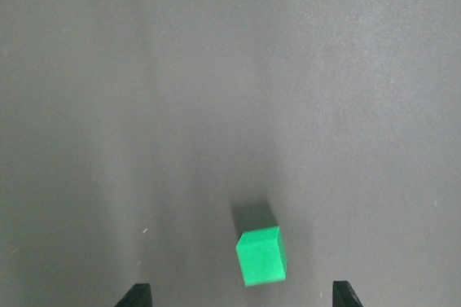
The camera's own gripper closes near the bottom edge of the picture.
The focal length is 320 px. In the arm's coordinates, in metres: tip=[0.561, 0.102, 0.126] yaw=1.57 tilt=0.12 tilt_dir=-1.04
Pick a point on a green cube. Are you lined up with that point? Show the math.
Green cube: pixel (261, 256)
Where the gripper would land: (262, 243)
Error right in the picture ≈ -0.001 m
Error up in the picture ≈ -0.012 m
Picture right, in the arm's axes = (cos(yaw), sin(yaw)) = (cos(1.57), sin(1.57)) = (0.001, 1.000)
Picture up, in the arm's axes = (-sin(yaw), cos(yaw)) = (-1.000, 0.001)
Move = error right * picture right + error up * picture up = -0.001 * (0.001, 1.000) + (-0.012) * (-1.000, 0.001) = (0.012, -0.001) m
New position = tip + move = (0.561, 0.102) + (0.012, -0.001) = (0.573, 0.101) m
Length of the move = sqrt(0.012^2 + (-0.001)^2) = 0.012 m
Lined up (within 0.02 m)? 0.012 < 0.02, so yes
